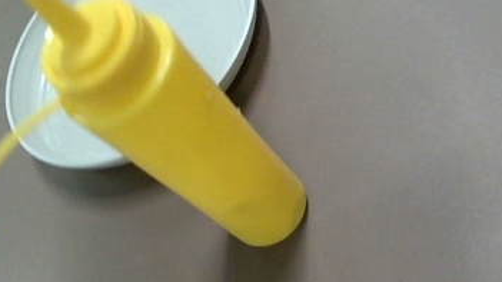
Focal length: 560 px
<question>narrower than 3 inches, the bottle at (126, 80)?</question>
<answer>Yes</answer>
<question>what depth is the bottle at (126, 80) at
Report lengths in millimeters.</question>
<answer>178 millimeters</answer>
